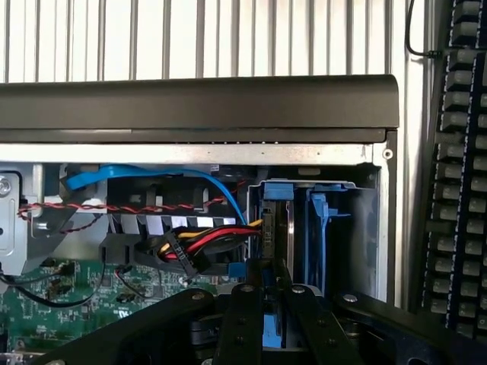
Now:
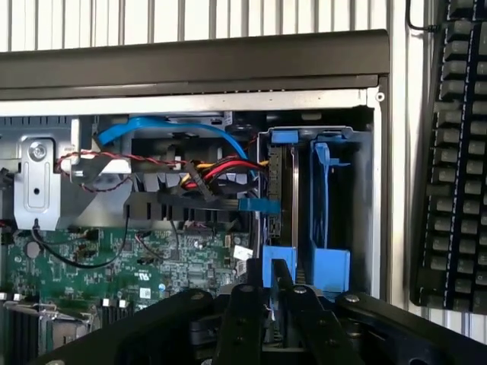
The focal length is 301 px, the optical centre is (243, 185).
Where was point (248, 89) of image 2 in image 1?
[238, 140]
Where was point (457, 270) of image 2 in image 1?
[459, 314]
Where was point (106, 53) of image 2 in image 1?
[72, 92]
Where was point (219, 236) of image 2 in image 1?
[205, 273]
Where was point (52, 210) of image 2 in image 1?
[17, 253]
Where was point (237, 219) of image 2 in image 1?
[226, 257]
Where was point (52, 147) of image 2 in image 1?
[18, 182]
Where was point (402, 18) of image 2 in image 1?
[401, 42]
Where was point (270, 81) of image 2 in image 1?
[263, 132]
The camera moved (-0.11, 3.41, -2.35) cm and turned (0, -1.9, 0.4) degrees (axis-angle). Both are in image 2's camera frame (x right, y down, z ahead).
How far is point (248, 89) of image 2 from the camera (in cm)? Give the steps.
Same point in image 1: (238, 140)
Lens distortion: small
With the camera's turn undone = (238, 140) rotated by (0, 1.9, -0.4) degrees = (248, 140)
Shift in y = 140 - 89 = 51 px
Pixels from centre = 140 - 185 = -45 px
Depth = (focal length * move down - pixels from centre * move ahead) / shift = (301 * 3.41 - (-45) * (-2.35)) / 51 = (1026.41 - 105.75) / 51 = 920.66 / 51 = 18.1 cm
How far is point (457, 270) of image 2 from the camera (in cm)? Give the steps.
Same point in image 1: (459, 314)
Lens distortion: small
With the camera's turn undone = (459, 314) rotated by (0, 1.9, -0.4) degrees = (475, 316)
Shift in y = 316 - 270 = 46 px
Pixels from centre = 316 - 185 = 131 px
Depth = (focal length * move down - pixels from centre * move ahead) / shift = (301 * 3.41 - 131 * (-2.35)) / 46 = (1026.41 - (-307.85)) / 46 = 1334.26 / 46 = 29.0 cm
